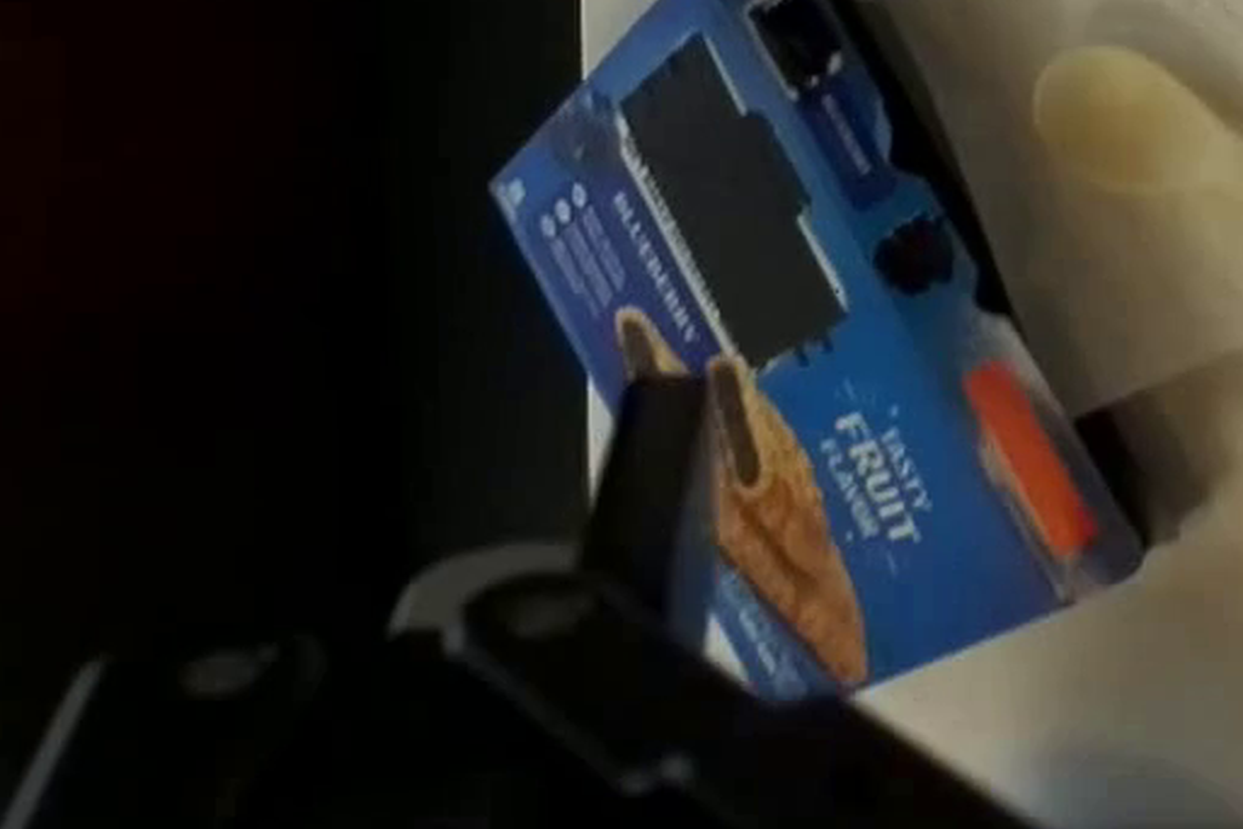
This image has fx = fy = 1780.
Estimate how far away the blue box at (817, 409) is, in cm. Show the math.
Real span ≈ 19.5 cm
Endpoints: (623, 40), (946, 653)
Span in the image = √((946 − 623)² + (653 − 40)²) = 693 px
Depth = focal length × real span / span in the image = 1780 × 19.5 / 693 = 50.1 cm
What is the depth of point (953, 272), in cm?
45.3
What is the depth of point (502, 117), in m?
1.08
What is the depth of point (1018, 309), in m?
0.47
